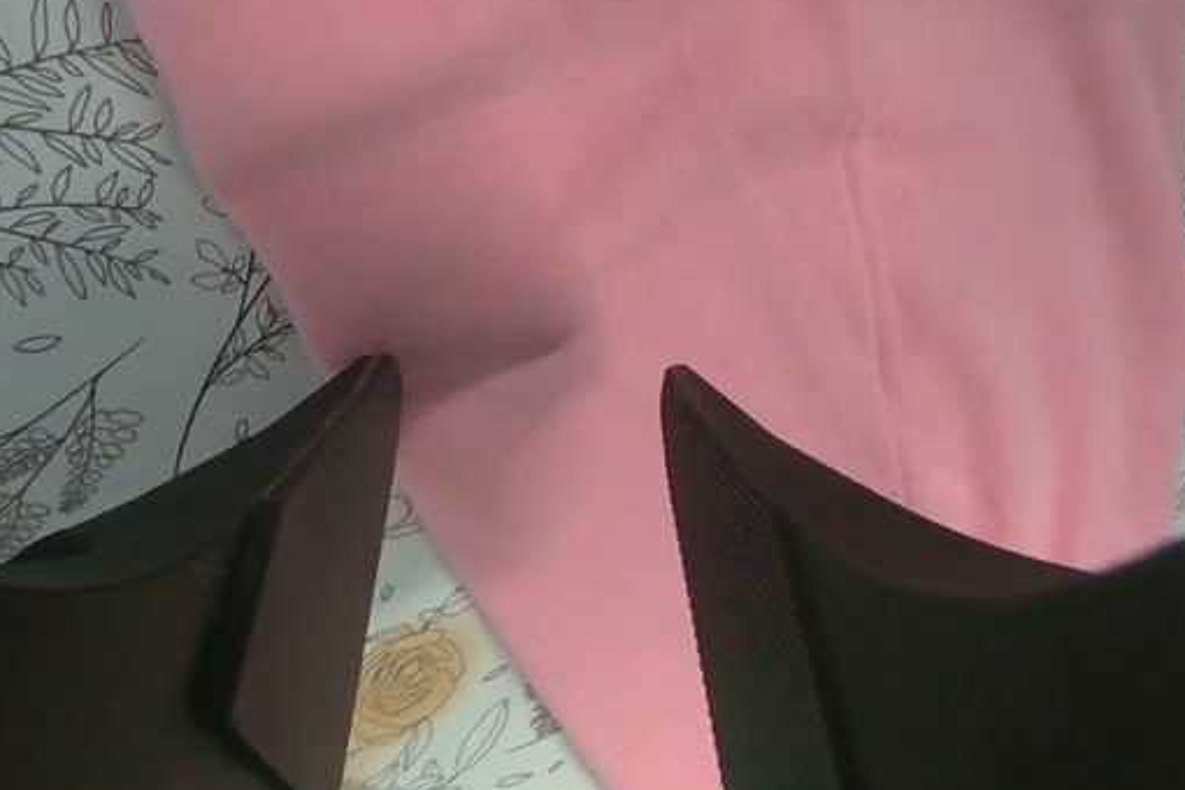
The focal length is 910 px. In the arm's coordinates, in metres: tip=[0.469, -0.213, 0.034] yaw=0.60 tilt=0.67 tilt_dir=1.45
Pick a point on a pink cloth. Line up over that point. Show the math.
Pink cloth: pixel (607, 42)
Where the gripper would land: (488, 348)
Error right in the image: about 0.021 m
Error up in the image: about 0.051 m
Image right, in the arm's axes = (cos(yaw), sin(yaw)) = (cos(0.60), sin(0.60)) = (0.825, 0.565)
Image up, in the arm's axes = (-sin(yaw), cos(yaw)) = (-0.565, 0.825)
Move = error right * image right + error up * image up = 0.021 * (0.825, 0.565) + 0.051 * (-0.565, 0.825) = (-0.011, 0.054) m
New position = tip + move = (0.469, -0.213) + (-0.011, 0.054) = (0.458, -0.159) m
Length of the move = sqrt((-0.011)^2 + 0.054^2) = 0.055 m
Already lined up (within 0.02 m)? 0.055 >= 0.02, so no
